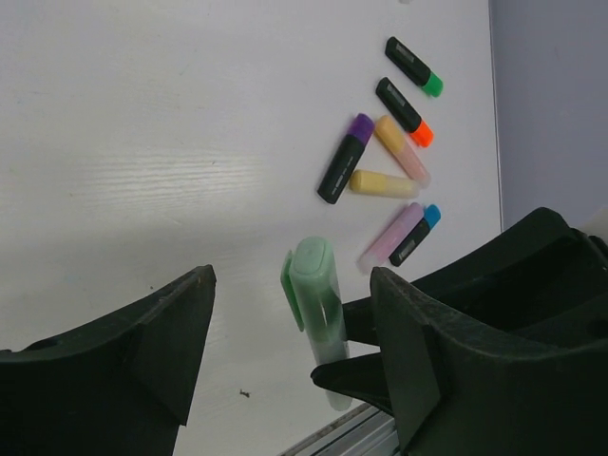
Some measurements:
the purple-capped pen at (349, 152) grasp width: 25 mm
distance the purple-capped pen at (349, 152) to the pastel green pen at (309, 277): 278 mm
the pink cap at (376, 256) to the green cap at (433, 85) dist: 244 mm
farther from lens, the pink cap at (376, 256) or the pastel green pen at (309, 277): the pink cap
